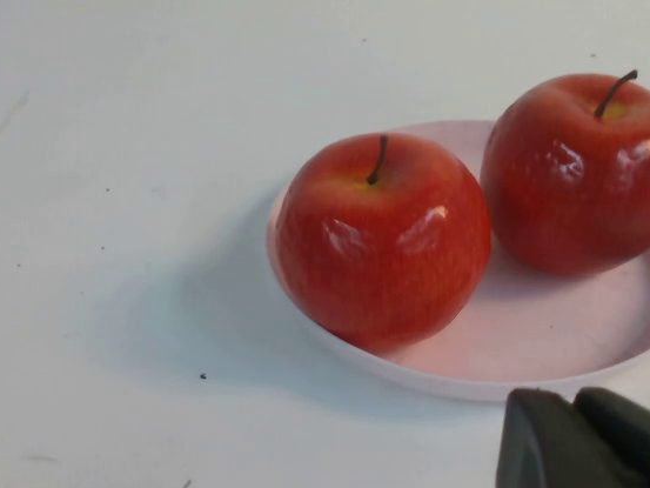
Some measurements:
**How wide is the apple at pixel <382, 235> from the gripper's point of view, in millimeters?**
I'd put it at 78 millimeters.

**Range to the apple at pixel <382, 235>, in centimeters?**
It's about 23.7 centimeters away.

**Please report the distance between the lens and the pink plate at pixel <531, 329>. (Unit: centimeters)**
Around 29.1 centimeters.

